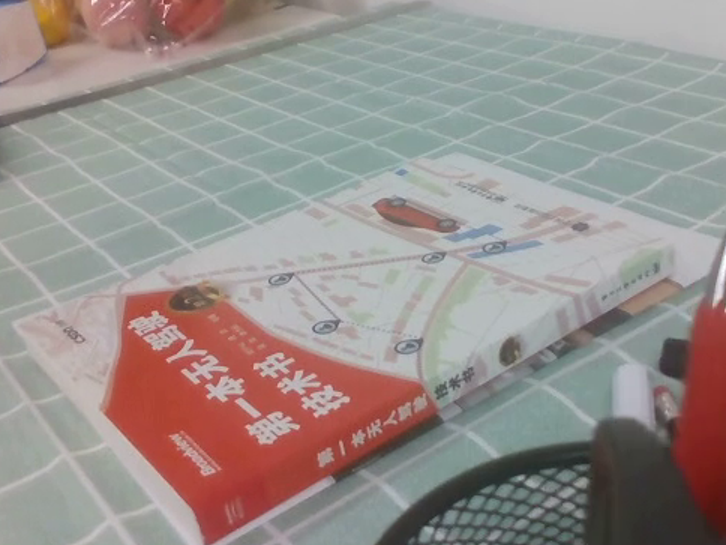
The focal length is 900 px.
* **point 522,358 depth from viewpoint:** 363 millimetres
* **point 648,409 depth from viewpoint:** 328 millimetres
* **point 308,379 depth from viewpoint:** 343 millimetres
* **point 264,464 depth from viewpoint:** 302 millimetres
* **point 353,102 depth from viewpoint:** 686 millimetres
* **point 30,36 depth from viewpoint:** 904 millimetres
